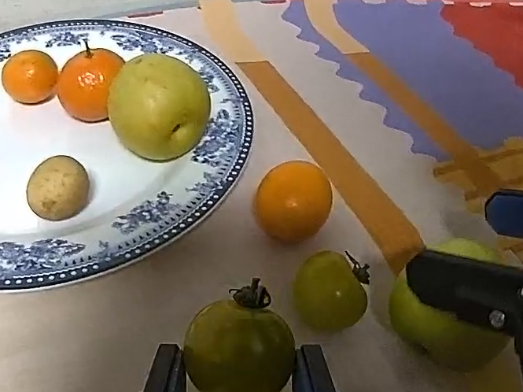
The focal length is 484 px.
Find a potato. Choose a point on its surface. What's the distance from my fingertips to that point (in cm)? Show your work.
Where the fingertips would meet: at (237, 362), depth ≈ 13.1 cm
Potato: at (58, 190), depth ≈ 18.8 cm
Forward = object depth - fingertip depth = 18.8 - 13.1 = 5.7 cm
Right of the fingertips ≈ -7.3 cm
Down from the fingertips ≈ -5.4 cm
Total distance = √(forward² + right² + down²) = √(5.7² + (-7.3)² + (-5.4)²) = 10.7 cm
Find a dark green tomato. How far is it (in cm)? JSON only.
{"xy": [239, 363], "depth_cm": 10.9}
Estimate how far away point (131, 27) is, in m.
0.302
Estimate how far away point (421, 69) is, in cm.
33.5
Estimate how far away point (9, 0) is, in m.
0.276
